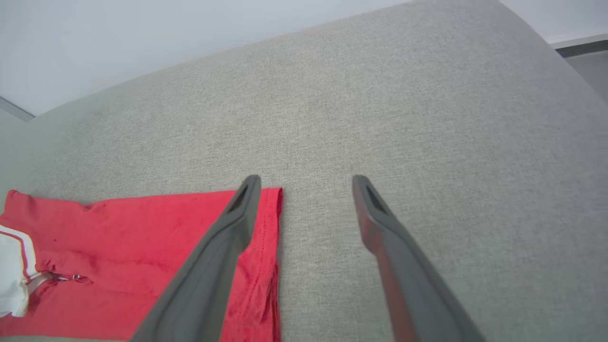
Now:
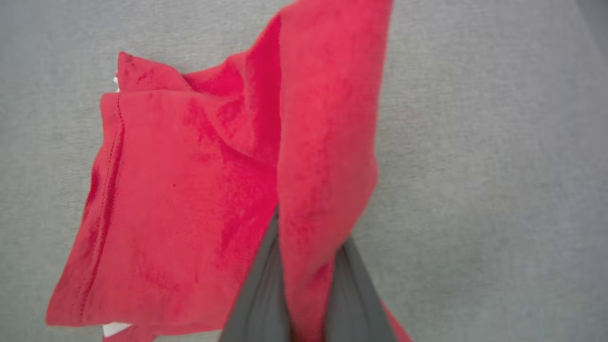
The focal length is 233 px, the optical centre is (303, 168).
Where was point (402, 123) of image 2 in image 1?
[439, 143]
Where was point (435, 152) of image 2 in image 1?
[468, 161]
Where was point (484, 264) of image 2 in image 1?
[526, 243]
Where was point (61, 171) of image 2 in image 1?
[195, 182]
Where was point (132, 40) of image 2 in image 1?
[248, 104]
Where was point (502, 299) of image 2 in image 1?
[550, 273]
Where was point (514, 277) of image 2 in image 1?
[556, 254]
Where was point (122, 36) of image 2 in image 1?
[241, 102]
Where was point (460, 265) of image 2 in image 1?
[506, 244]
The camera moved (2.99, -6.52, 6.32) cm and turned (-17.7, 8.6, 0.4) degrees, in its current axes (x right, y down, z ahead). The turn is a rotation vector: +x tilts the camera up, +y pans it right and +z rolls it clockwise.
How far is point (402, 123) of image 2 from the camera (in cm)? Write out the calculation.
Match in image 1: (439, 143)
Lens distortion: small
With the camera's turn undone = (439, 143) rotated by (17.7, -8.6, -0.4) degrees = (404, 69)
Disparity in y = 69 − 123 = -54 px
Pixels from centre = 69 − 168 = -99 px
Depth = (focal length × move down − pixels from centre × move ahead) / disparity = (233 × (-6.52) − (-99) × 6.32) / (-54) = (-1519.16 − (-625.68)) / (-54) = -893.48 / (-54) = 16.5 cm
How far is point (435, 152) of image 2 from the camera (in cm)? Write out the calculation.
Match in image 1: (468, 161)
Lens distortion: small
With the camera's turn undone = (468, 161) rotated by (17.7, -8.6, -0.4) degrees = (427, 89)
Disparity in y = 89 − 152 = -63 px
Pixels from centre = 89 − 168 = -79 px
Depth = (focal length × move down − pixels from centre × move ahead) / disparity = (233 × (-6.52) − (-79) × 6.32) / (-63) = (-1519.16 − (-499.28)) / (-63) = -1019.88 / (-63) = 16.2 cm
